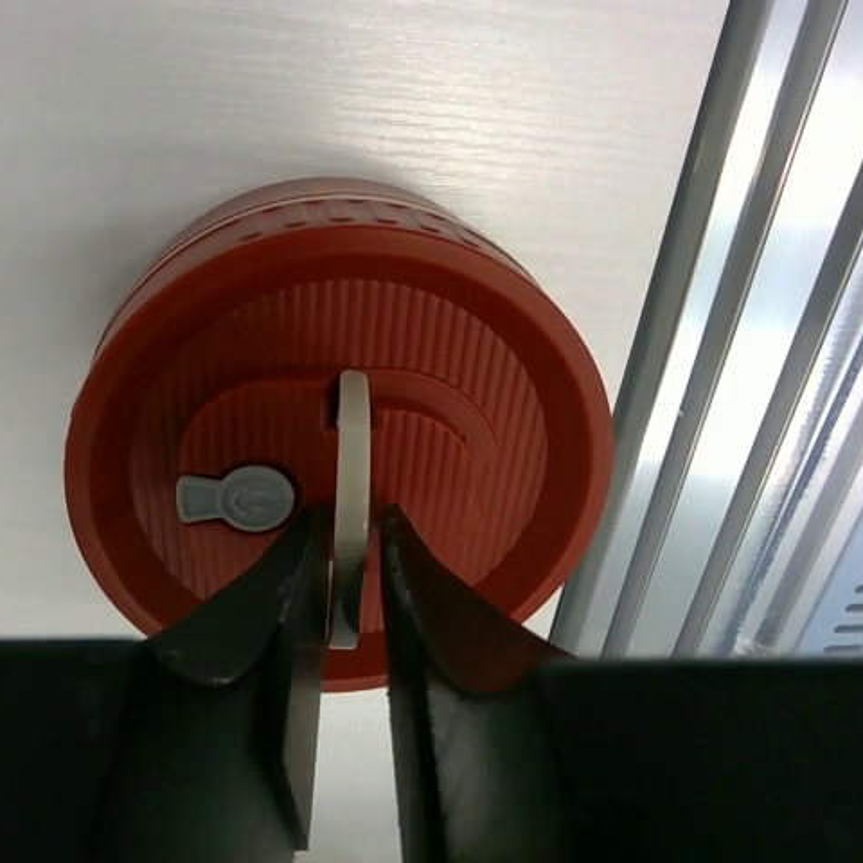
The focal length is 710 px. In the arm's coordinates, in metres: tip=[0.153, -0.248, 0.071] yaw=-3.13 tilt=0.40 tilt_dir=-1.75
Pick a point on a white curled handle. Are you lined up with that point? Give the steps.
White curled handle: at (353, 480)
Spot straight below the gripper: (348, 522)
Gap right in the picture ≈ 0.000 m
Gap up in the picture ≈ 0.020 m
Picture right, in the arm's axes = (cos(yaw), sin(yaw)) = (cos(-3.13), sin(-3.13)) = (-1.000, -0.012)
Picture up, in the arm's axes = (-sin(yaw), cos(yaw)) = (0.012, -1.000)
Move = gap right * picture right + gap up * picture up = 0.000 * (-1.000, -0.012) + 0.020 * (0.012, -1.000) = (0.000, -0.020) m
Goal = tip + move = (0.153, -0.248) + (0.000, -0.020) = (0.153, -0.268) m
Length of the move = sqrt(0.000^2 + (-0.020)^2) = 0.02000 m
Lined up (within 0.02 m)? 0.02000 >= 0.02, so no
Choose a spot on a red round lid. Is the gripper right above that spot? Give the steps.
Red round lid: at (308, 279)
Spot straight below the gripper: (348, 522)
Gap right in the picture ≈ -0.006 m
Gap up in the picture ≈ 0.052 m
Picture right, in the arm's axes = (cos(yaw), sin(yaw)) = (cos(-3.13), sin(-3.13)) = (-1.000, -0.012)
Picture up, in the arm's axes = (-sin(yaw), cos(yaw)) = (0.012, -1.000)
Move = gap right * picture right + gap up * picture up = -0.006 * (-1.000, -0.012) + 0.052 * (0.012, -1.000) = (0.007, -0.052) m
Goal = tip + move = (0.153, -0.248) + (0.007, -0.052) = (0.160, -0.300) m
Length of the move = sqrt(0.007^2 + (-0.052)^2) = 0.052 m
Lined up (within 0.02 m)? 0.052 >= 0.02, so no
